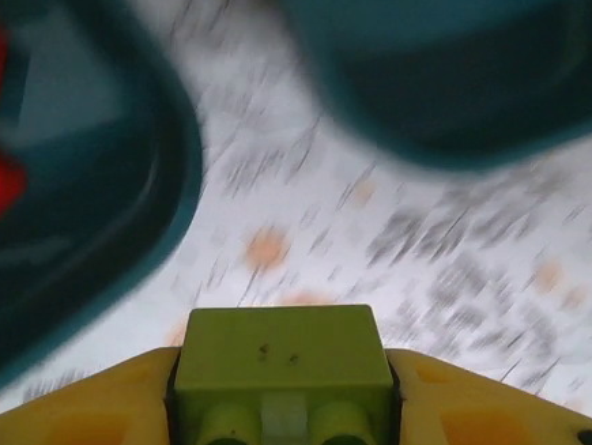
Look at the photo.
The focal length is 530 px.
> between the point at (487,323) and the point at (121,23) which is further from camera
point at (487,323)
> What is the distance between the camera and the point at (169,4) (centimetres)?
21.3
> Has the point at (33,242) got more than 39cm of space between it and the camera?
No.
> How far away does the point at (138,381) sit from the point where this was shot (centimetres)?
7.9
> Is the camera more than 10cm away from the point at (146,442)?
No.
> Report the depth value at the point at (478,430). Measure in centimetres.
7.4
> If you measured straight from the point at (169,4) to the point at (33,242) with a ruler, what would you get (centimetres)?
11.2
